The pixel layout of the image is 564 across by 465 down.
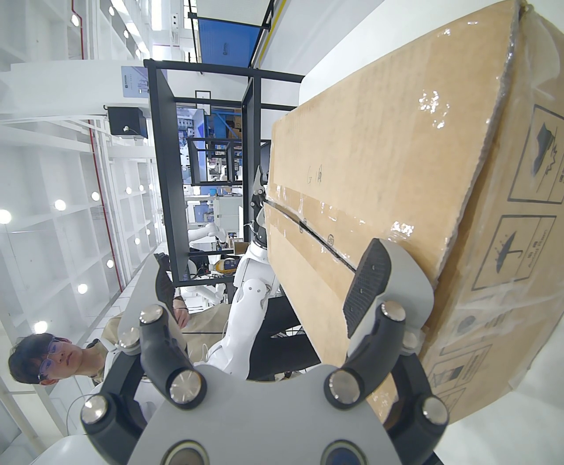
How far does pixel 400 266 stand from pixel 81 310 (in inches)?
191.44

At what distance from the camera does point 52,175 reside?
301.2 centimetres

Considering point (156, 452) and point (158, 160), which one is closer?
point (156, 452)

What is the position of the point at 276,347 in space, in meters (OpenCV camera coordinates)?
(-0.001, 0.410, 0.757)

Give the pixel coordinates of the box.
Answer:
(375, 155)

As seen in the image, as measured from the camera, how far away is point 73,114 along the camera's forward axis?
106.93 inches

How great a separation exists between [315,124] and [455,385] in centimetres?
20.6

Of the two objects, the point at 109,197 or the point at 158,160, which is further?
the point at 109,197

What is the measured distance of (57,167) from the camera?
3100 millimetres

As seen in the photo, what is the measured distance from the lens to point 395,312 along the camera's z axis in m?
0.07

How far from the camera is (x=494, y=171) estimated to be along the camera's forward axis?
66 mm

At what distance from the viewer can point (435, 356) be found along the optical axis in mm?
94

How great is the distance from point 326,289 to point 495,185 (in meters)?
0.13

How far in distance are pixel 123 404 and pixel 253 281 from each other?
395 mm

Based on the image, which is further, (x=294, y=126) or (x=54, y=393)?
(x=54, y=393)

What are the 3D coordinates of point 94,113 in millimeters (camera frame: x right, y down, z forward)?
(-2544, -1664, 2794)

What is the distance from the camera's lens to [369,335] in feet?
0.23

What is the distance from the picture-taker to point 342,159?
15.0 centimetres
